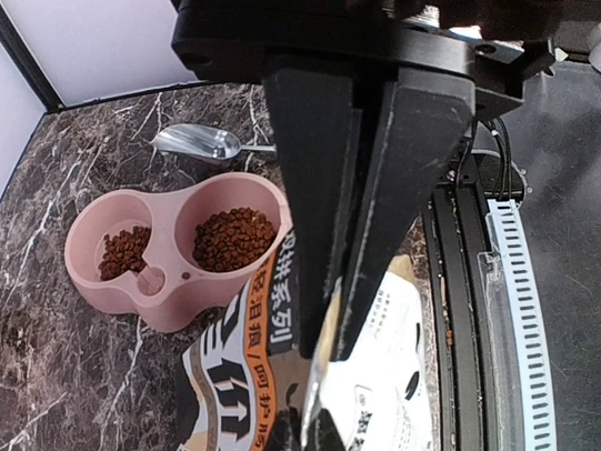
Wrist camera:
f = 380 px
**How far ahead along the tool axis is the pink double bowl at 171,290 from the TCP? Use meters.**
0.250 meters

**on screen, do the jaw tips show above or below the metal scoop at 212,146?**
Below

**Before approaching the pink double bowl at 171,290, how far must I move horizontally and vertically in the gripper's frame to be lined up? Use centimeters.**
Left by 12.9 centimeters; down by 13.0 centimeters

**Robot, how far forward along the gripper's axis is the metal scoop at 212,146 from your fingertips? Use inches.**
16.5 inches

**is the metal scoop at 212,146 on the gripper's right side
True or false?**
False

